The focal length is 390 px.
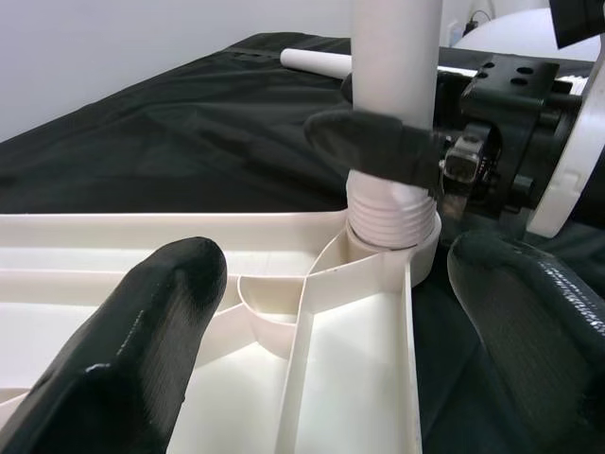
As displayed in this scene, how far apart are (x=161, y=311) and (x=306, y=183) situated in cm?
28.8

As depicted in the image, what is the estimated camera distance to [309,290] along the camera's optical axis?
0.214m

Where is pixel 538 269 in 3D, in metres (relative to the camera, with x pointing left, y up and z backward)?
(-0.044, -0.008, -0.070)

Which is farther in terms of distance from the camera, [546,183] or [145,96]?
[145,96]

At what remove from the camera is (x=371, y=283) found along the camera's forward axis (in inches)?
8.78

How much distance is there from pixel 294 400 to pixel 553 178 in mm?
143

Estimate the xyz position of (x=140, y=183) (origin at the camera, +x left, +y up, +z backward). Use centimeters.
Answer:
(16.1, 4.4, -38.8)

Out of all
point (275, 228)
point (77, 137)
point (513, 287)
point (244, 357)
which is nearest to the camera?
point (513, 287)

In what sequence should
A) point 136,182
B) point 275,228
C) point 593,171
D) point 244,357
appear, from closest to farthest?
point 593,171 < point 244,357 < point 275,228 < point 136,182

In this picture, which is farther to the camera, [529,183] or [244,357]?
[244,357]

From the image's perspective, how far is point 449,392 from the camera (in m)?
0.188

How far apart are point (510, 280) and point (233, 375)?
0.534ft

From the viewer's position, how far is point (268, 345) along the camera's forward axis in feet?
0.684

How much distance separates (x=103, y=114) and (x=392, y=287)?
0.516 metres

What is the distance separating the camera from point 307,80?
57.8 cm

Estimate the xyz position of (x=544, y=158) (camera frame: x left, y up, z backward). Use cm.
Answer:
(-9.0, 2.5, -14.1)

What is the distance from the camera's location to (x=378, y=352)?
7.88 inches

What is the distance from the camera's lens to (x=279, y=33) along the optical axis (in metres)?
0.809

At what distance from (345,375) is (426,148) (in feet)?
0.380

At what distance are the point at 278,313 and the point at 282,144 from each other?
23.6 cm

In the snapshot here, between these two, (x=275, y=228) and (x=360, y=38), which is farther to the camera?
(x=275, y=228)

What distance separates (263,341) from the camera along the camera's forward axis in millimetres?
210

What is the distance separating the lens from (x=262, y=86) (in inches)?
23.04
